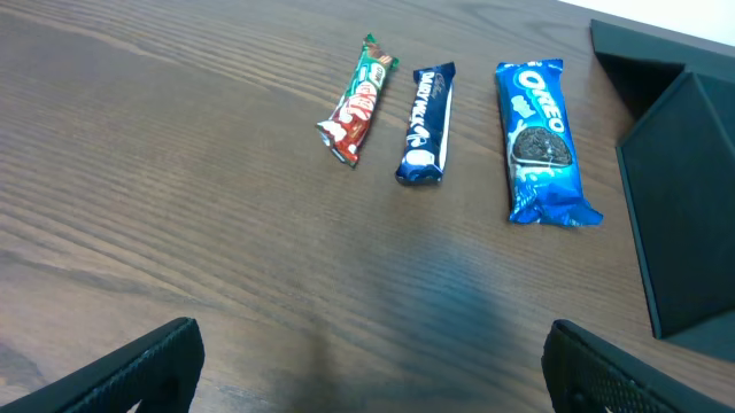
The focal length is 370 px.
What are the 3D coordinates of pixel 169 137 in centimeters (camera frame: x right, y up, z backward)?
(-14.7, 5.1, -27.2)

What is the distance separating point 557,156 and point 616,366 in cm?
20.6

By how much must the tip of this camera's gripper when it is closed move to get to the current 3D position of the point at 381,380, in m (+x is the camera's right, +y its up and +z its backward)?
(0.007, -0.056, -0.097)

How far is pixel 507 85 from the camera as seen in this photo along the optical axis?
324 mm

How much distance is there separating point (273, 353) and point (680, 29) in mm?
655

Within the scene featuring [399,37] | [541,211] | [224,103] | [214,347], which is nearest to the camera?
[214,347]

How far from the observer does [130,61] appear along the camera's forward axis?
1.035 feet

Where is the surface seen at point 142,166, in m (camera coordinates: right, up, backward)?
(-0.155, 0.027, -0.252)

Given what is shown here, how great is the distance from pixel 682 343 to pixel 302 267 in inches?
9.09

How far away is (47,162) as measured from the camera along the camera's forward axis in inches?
9.65

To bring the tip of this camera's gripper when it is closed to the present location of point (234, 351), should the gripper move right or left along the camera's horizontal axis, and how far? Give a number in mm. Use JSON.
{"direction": "left", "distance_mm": 69}

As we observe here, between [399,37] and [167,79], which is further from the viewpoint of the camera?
[399,37]

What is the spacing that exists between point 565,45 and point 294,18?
1.020 feet

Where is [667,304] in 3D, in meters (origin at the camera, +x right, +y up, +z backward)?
(0.182, -0.060, -0.226)

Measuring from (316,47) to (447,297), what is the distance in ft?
0.888

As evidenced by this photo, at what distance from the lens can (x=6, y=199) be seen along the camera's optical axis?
22.6cm

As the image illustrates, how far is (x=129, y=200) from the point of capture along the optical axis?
236 mm

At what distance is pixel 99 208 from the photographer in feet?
0.755

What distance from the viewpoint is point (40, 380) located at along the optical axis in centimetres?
17.3

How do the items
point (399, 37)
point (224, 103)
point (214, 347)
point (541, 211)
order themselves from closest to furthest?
point (214, 347)
point (541, 211)
point (224, 103)
point (399, 37)

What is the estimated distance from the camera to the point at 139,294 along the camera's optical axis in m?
0.202

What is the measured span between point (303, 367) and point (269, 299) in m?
0.042

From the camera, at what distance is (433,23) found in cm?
42.1

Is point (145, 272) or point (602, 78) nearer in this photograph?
point (145, 272)

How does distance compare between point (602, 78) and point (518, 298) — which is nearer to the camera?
point (518, 298)

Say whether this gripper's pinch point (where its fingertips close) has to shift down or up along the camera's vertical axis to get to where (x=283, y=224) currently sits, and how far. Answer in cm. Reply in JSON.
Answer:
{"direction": "up", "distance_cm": 2.3}

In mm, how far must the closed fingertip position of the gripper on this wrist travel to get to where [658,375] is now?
60
